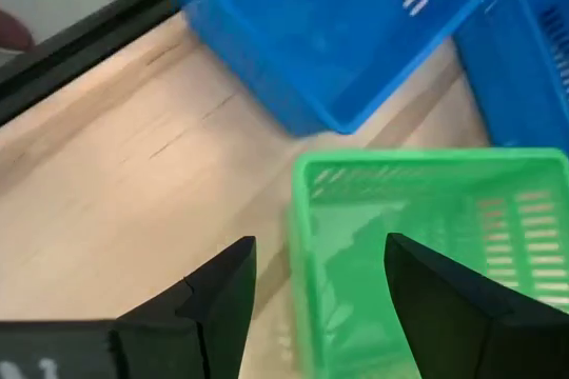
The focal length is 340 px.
(1) To hide the part of the blue basket near (541, 45), which half of the photo should you cover, the left or right?
Solution: right
(2) Which vertical edge of the frame is the closest one to the blue basket near (541, 45), left or right?
Solution: right
